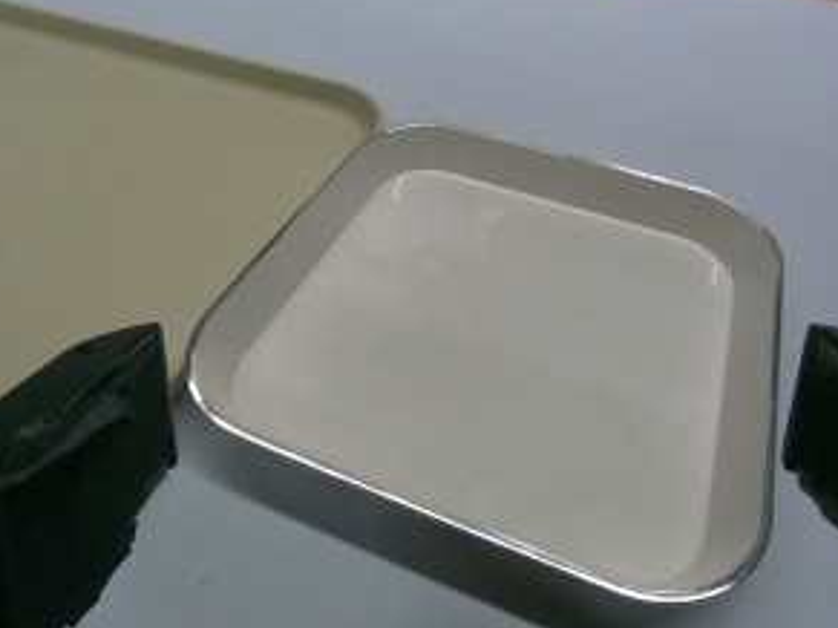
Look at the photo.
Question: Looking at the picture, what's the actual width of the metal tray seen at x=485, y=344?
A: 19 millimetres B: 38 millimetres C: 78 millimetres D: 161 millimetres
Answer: D

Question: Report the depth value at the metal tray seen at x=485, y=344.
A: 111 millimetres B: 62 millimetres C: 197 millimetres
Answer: C

